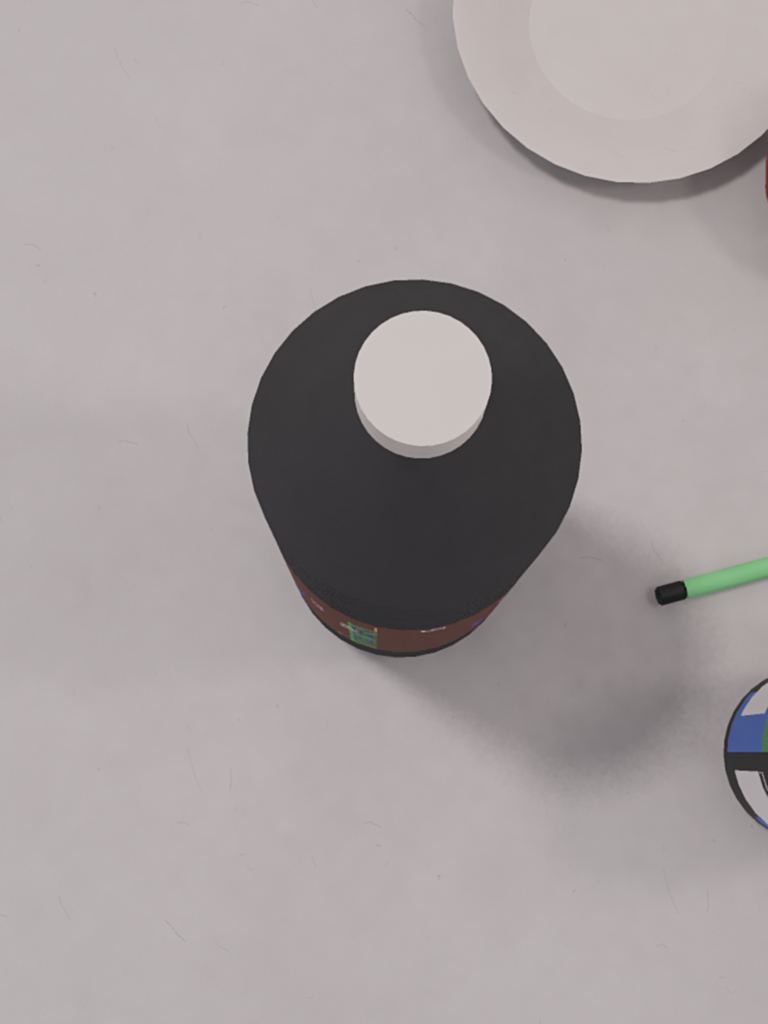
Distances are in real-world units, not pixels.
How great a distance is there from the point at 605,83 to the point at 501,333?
1.009 ft

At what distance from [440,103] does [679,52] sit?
100 mm

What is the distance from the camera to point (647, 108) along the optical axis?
0.71 meters

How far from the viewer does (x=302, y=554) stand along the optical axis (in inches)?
17.61

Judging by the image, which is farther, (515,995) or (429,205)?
(429,205)

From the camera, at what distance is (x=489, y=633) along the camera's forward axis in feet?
2.23

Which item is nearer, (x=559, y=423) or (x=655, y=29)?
(x=559, y=423)

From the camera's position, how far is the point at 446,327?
379 millimetres

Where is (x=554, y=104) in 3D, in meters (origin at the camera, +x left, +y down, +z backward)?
(-0.069, -0.165, -0.703)

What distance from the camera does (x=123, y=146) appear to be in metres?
0.71

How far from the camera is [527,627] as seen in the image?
68.2cm

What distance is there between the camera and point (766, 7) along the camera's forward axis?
27.72 inches

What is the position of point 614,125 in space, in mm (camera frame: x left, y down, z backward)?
(-93, -157, -704)

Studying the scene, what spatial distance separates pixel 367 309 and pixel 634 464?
27.5 centimetres

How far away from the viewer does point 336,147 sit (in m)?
0.71

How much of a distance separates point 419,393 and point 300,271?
0.33m

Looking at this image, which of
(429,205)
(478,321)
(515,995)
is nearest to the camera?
(478,321)

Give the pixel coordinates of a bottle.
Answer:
(412, 460)
